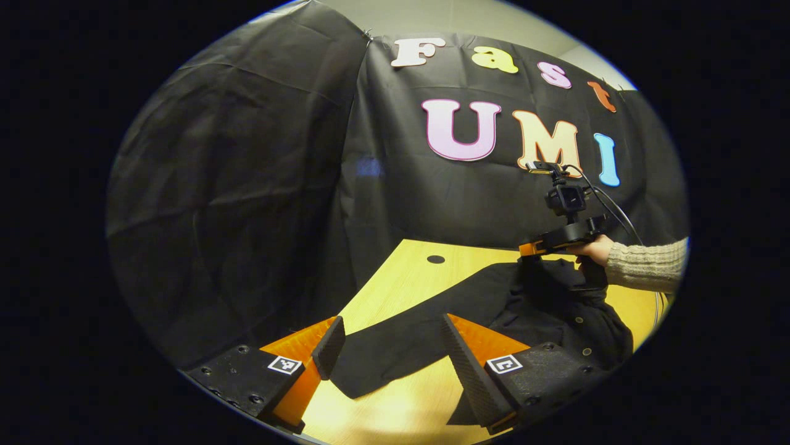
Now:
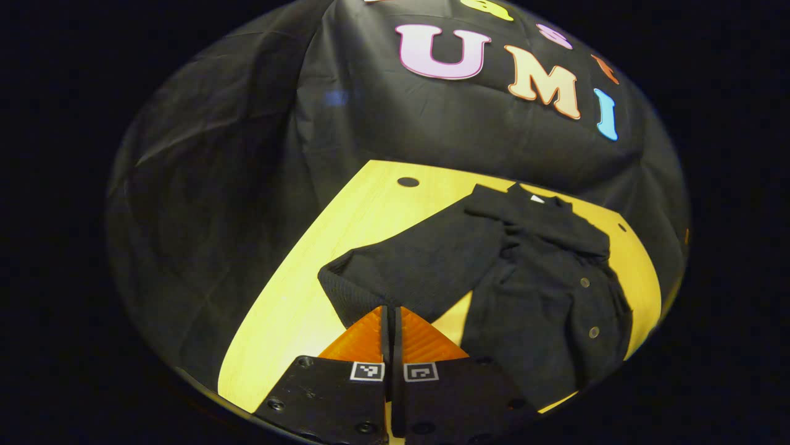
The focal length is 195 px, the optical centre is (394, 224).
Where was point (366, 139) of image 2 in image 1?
[399, 219]
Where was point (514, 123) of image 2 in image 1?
[524, 198]
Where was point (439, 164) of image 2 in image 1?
[461, 243]
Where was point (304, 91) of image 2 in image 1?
[347, 166]
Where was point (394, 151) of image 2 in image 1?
[423, 232]
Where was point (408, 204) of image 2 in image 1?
[436, 278]
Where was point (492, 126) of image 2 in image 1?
[505, 204]
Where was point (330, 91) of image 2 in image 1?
[369, 169]
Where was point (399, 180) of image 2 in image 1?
[428, 258]
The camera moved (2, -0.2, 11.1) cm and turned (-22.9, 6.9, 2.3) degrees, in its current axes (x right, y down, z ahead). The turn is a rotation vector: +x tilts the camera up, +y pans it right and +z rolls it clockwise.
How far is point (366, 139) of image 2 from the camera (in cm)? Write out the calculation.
In image 1: (399, 219)
Lens distortion: too large to triangulate
Depth: about 61.9 cm
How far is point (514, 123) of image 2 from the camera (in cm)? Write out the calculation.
In image 1: (524, 198)
Lens distortion: too large to triangulate
Depth: about 46.7 cm
